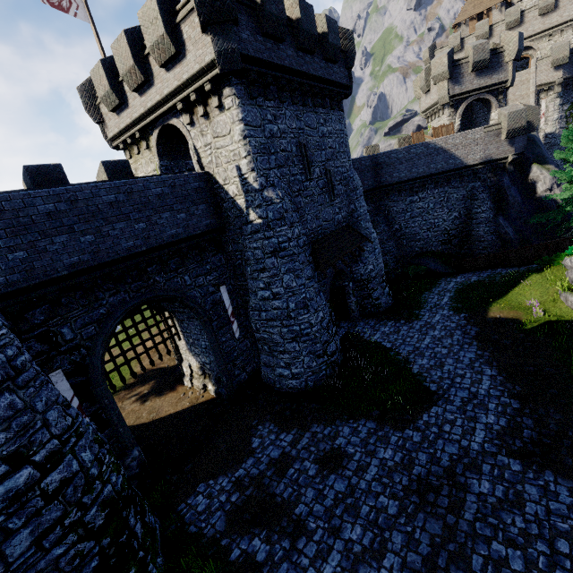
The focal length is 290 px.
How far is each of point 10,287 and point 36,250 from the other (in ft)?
4.15

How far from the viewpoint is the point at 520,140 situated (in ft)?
75.7

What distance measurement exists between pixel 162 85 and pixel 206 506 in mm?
16655

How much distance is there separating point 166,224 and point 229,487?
1029cm

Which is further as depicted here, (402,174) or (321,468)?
(402,174)

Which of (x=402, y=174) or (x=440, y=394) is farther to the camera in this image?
(x=402, y=174)

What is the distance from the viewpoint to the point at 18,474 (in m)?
5.82

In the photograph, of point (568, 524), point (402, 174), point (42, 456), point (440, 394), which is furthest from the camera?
point (402, 174)

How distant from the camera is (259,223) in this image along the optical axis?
41.8ft

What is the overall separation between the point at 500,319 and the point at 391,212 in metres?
13.0

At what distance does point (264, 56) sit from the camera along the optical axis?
11.6 metres

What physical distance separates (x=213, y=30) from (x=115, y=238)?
810cm

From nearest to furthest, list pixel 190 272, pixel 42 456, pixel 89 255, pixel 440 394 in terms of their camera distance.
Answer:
pixel 42 456 → pixel 89 255 → pixel 440 394 → pixel 190 272

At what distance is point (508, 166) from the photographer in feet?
75.3

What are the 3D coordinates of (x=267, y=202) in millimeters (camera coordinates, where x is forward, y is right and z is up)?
(12445, -836, 3636)

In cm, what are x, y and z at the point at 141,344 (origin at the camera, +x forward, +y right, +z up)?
(1443, -733, -291)

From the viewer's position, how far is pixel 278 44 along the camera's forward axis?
1227 centimetres

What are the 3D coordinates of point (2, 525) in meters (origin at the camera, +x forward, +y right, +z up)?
(5.62, -5.58, -4.68)

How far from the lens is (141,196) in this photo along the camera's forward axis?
11055 millimetres

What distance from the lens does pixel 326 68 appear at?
604 inches

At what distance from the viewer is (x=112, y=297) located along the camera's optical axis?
10727 mm

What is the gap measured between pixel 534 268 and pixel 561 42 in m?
30.0
